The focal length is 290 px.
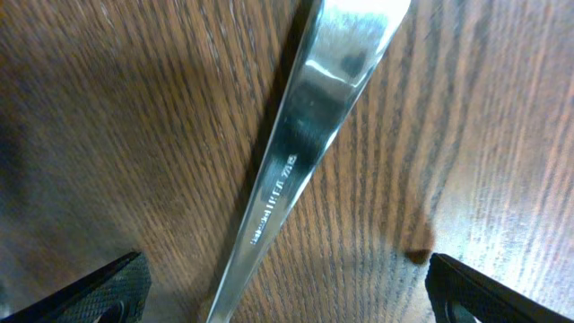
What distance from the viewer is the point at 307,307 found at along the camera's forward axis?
11.0 cm

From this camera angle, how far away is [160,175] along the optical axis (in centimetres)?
8.2

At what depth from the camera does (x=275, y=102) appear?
0.238 feet

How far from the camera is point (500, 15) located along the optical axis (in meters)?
0.063

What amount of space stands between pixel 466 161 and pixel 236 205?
6.7 centimetres

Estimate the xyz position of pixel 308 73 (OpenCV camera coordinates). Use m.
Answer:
(0.005, -0.020, 0.068)

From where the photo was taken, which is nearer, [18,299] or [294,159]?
[294,159]

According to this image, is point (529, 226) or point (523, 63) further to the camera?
point (529, 226)

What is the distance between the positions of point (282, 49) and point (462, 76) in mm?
44

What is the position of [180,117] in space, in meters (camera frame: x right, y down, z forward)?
(-0.027, -0.011, 0.074)

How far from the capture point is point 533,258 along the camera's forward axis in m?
0.098

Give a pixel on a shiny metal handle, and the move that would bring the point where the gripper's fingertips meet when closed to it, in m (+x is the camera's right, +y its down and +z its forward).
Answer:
[296, 161], offset (0.003, -0.034, -0.017)

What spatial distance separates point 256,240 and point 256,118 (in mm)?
39

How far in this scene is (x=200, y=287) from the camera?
0.104 metres

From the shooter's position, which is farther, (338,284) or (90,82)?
(338,284)

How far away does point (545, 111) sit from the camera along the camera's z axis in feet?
0.241

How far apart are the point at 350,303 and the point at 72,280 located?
10.1cm

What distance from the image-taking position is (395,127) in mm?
76
